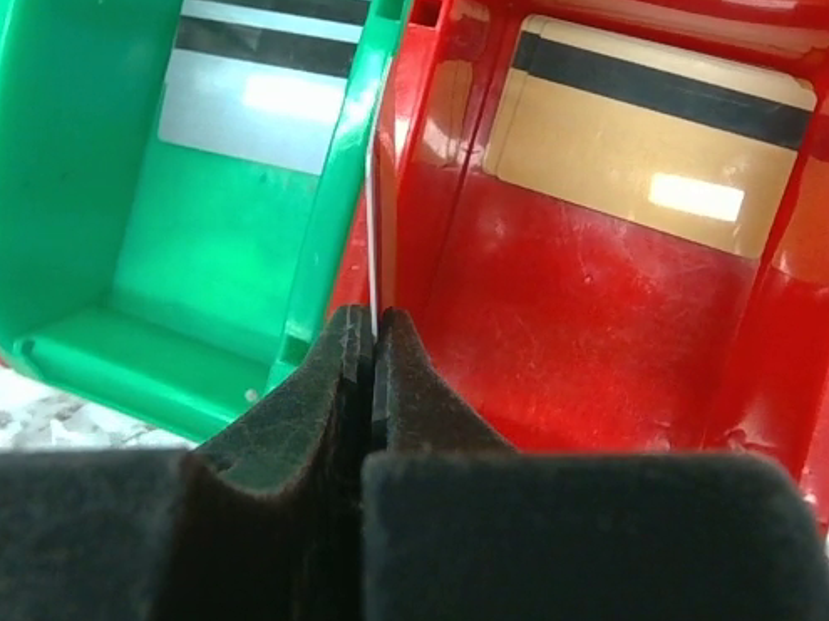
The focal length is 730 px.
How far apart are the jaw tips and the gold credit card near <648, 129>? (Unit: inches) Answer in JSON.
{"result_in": 4.9}
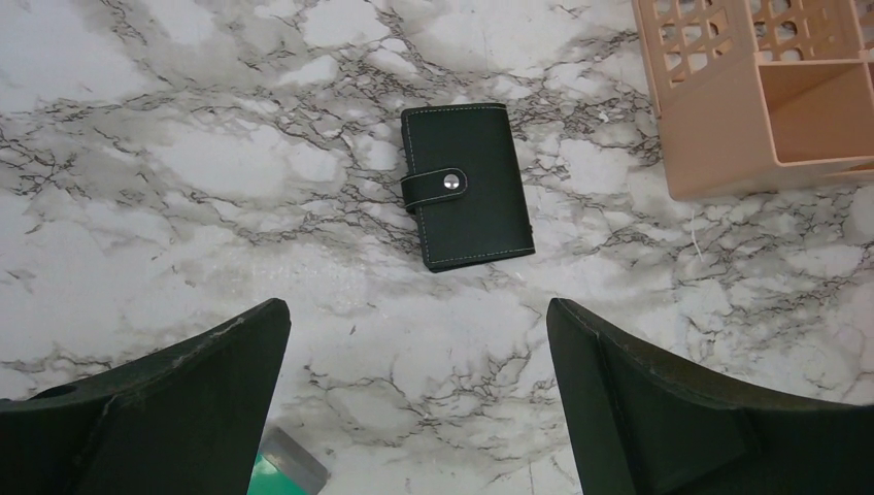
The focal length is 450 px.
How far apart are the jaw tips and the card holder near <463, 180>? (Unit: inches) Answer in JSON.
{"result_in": 6.0}
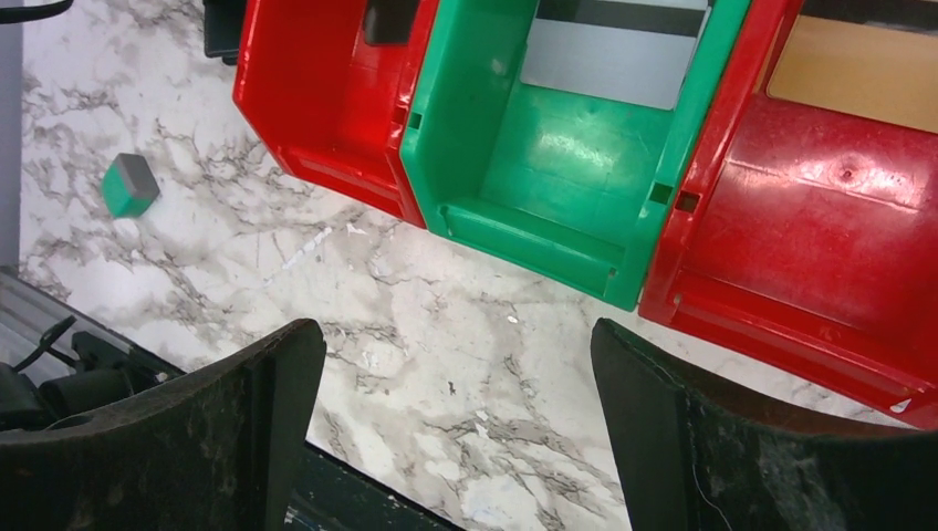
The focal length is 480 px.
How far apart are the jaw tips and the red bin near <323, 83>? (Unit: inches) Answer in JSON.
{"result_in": 9.1}
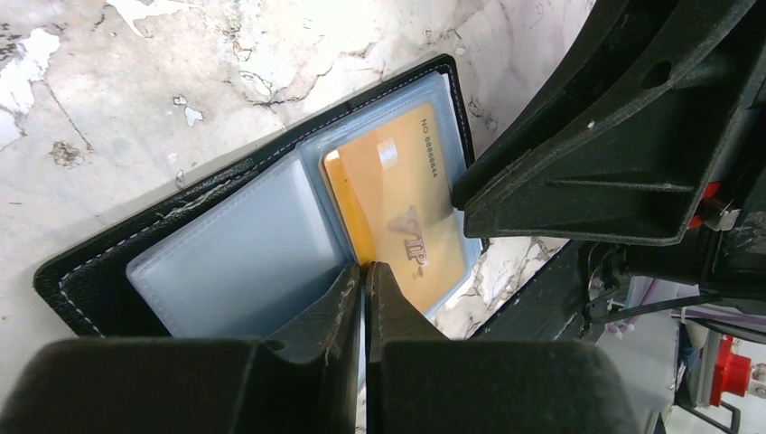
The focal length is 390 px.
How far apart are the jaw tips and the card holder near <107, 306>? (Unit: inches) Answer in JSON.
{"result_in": 3.2}
